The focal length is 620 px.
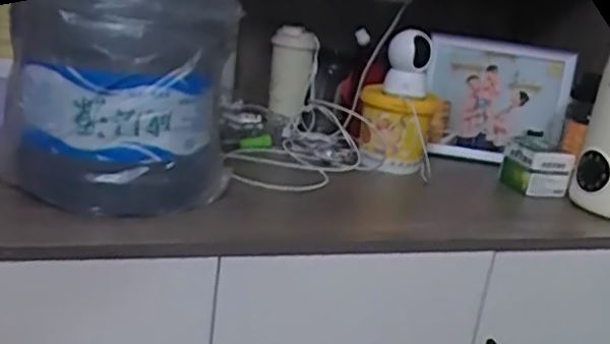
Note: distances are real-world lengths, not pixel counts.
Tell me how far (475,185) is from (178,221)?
2.260 feet

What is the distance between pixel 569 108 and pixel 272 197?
2.033 feet

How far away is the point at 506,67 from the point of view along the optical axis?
1191 mm

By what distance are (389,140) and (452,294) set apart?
0.310 metres

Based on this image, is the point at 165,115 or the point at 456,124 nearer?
the point at 165,115

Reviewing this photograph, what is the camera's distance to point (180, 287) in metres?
0.700

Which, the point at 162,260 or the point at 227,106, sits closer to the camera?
the point at 162,260

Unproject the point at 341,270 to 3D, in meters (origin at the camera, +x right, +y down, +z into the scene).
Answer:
(0.045, 0.122, 0.768)

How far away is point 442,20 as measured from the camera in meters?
1.227

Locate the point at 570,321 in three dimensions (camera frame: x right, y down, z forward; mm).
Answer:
(404, 226, 941)

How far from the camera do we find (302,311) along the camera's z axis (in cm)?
76.7

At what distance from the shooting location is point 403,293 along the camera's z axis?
80.7cm

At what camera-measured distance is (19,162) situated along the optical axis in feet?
2.470

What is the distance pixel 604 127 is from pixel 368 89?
1.294ft

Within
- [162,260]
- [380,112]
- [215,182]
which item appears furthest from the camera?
[380,112]

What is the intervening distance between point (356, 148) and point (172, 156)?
0.467 meters

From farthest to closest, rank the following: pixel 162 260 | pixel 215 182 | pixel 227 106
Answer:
pixel 227 106 → pixel 215 182 → pixel 162 260

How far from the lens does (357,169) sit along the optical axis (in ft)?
3.359

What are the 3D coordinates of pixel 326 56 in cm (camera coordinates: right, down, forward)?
(4.3, -22.9, 123.1)

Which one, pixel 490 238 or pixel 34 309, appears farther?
pixel 490 238

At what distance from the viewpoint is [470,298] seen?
0.837 metres

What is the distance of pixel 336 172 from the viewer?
102.1cm

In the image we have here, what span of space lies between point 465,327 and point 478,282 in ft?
0.219
